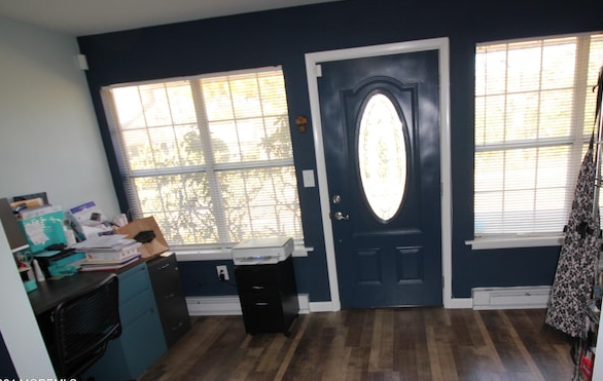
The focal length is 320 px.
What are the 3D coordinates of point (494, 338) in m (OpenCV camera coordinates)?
(1.39, 1.06, 2.24)

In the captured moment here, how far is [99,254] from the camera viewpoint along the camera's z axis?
2.25 metres

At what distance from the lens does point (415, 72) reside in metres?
2.39

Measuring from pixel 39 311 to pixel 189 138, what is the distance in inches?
63.0

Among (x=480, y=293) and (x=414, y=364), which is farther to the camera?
(x=480, y=293)

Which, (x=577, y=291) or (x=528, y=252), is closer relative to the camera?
(x=577, y=291)

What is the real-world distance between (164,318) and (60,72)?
2.11m

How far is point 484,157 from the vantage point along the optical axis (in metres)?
2.42

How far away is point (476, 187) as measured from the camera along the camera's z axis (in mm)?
2471

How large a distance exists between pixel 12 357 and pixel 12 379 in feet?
0.25

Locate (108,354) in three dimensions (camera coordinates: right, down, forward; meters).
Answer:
(-1.29, 1.10, 2.16)

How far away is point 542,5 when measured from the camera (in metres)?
2.14

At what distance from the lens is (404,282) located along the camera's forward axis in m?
2.72

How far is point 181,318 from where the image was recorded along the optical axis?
2725mm

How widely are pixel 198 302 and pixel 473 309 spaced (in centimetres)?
246

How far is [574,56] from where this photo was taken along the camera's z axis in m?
2.19

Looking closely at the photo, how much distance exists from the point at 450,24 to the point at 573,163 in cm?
138

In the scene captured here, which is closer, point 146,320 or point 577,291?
point 577,291

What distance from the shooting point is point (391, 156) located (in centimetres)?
256

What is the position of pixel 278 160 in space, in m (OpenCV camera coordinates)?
(-0.19, -0.25, 2.70)

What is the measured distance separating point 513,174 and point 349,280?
1.57 m
